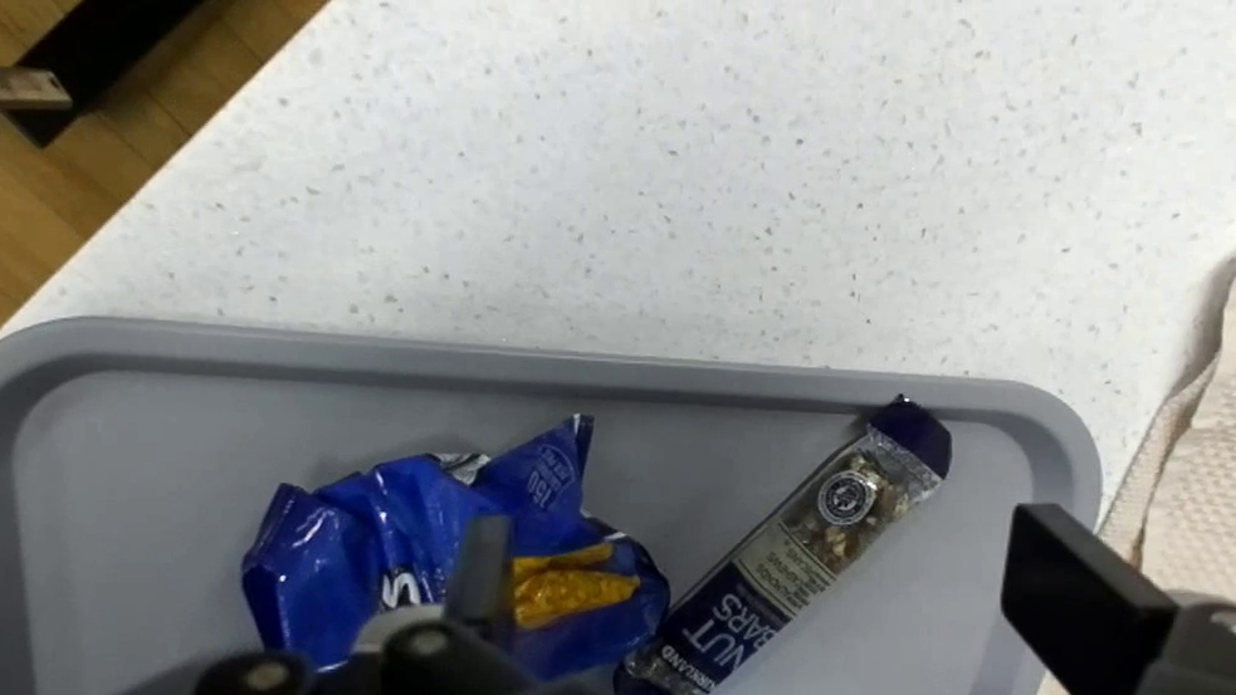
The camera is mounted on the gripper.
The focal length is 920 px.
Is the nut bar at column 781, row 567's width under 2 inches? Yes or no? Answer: Yes
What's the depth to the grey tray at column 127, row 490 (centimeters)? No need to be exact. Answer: 31 centimeters
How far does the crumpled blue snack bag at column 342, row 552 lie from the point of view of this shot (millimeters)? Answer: 282 millimeters
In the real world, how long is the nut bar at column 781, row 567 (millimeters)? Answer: 142 millimeters
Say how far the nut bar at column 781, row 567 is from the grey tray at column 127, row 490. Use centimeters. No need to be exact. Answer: 23 centimeters
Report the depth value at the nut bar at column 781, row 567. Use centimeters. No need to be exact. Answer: 34 centimeters
